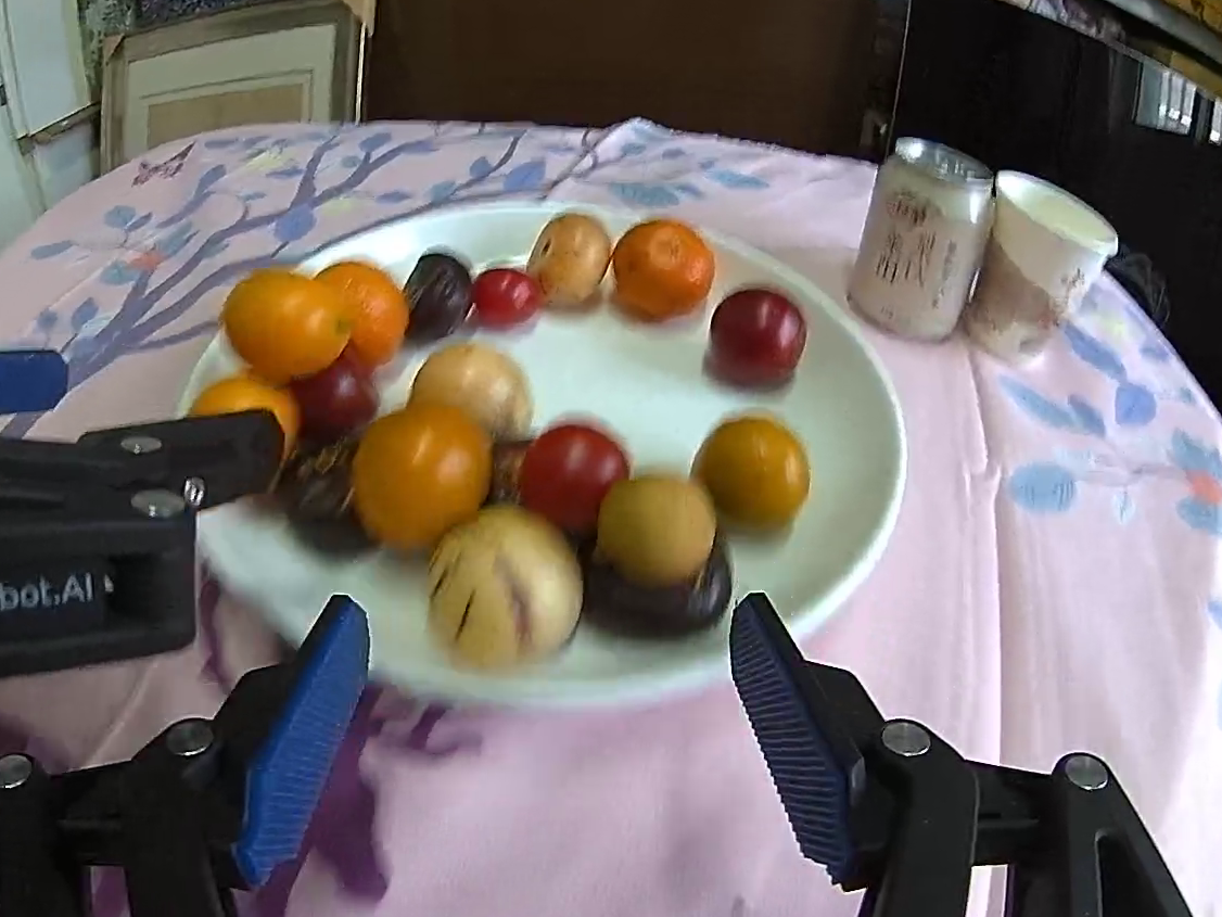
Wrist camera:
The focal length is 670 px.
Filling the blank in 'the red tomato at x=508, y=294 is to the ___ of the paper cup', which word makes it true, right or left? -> left
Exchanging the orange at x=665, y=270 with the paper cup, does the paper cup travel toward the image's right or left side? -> left
